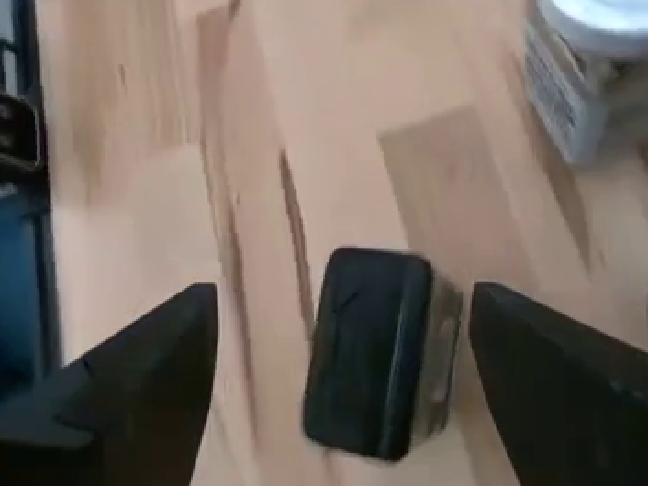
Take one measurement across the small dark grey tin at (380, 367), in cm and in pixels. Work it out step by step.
True size ≈ 5.7 cm
Endpoints: (367, 456), (398, 251)
Size in pixels = √((398 - 367)² + (456 - 251)²) = 207 px
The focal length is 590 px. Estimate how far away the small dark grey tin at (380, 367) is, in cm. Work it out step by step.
Depth = focal length · true size / size in pixels = 590 · 5.7 / 207 = 16.2 cm
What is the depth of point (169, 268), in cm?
29.3
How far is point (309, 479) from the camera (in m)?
0.248
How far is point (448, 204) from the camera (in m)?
0.249
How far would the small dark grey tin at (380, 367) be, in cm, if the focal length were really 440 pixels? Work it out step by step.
Depth = focal length · true size / size in pixels = 440 · 5.7 / 207 = 12.1 cm
